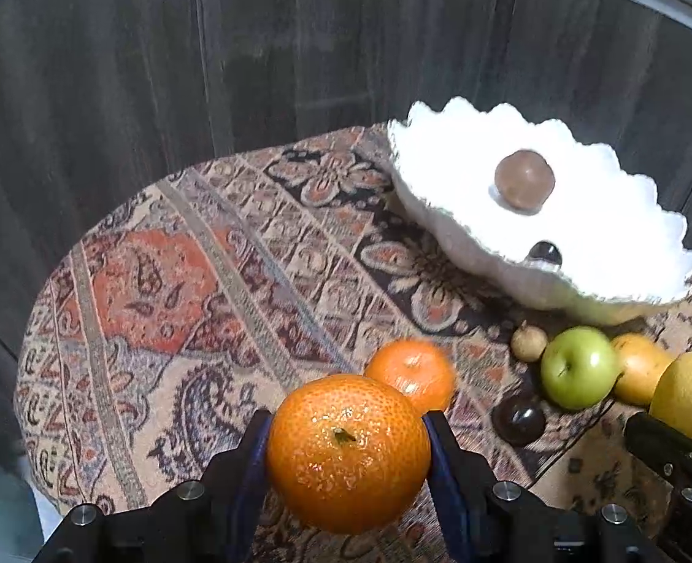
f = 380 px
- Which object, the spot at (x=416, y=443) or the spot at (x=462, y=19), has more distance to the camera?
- The spot at (x=462, y=19)
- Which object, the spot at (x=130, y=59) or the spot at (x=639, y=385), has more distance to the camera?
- The spot at (x=130, y=59)
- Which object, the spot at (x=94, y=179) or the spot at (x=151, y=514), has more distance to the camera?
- The spot at (x=94, y=179)
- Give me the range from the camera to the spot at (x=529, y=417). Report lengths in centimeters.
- 17.0 cm
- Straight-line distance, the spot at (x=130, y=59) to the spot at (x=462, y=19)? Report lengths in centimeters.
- 45.6 cm
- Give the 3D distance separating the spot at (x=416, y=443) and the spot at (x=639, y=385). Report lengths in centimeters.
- 18.6 cm
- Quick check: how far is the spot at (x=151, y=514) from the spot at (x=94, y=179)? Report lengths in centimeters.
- 42.1 cm
